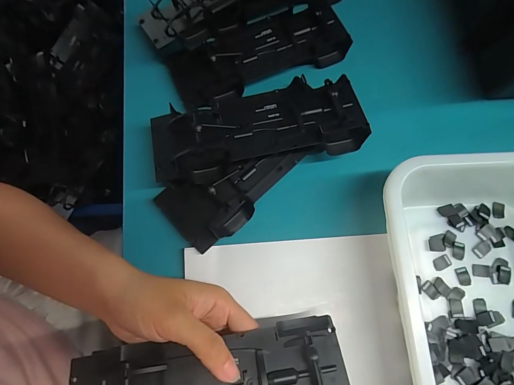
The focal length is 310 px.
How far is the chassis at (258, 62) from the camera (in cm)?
33.9
